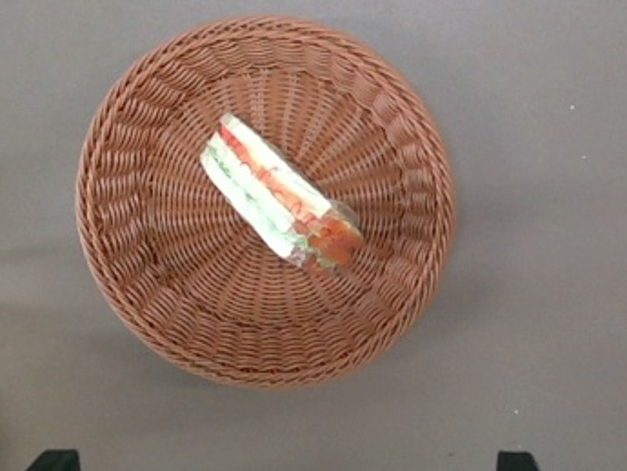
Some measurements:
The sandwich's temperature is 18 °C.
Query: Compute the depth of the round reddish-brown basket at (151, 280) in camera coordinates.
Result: 23.7 inches.
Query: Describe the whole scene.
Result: A round, reddish-brown woven basket sits on a plain grey surface, seen from above. Inside it is a wrapped item that looks like a sandwich, with white, orange-red and green layers. Two dark gripper tips show at the bottom edge of the photo.
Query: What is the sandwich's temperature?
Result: The sandwich's temperature is 18 °C.
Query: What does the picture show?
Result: It shows what looks like a wrapped sandwich lying in a round woven basket on a grey surface.
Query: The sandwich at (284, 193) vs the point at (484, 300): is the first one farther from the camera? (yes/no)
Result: No.
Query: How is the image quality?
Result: Slightly soft and low-resolution, but clear enough.
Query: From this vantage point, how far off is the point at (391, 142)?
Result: 22.3 inches.
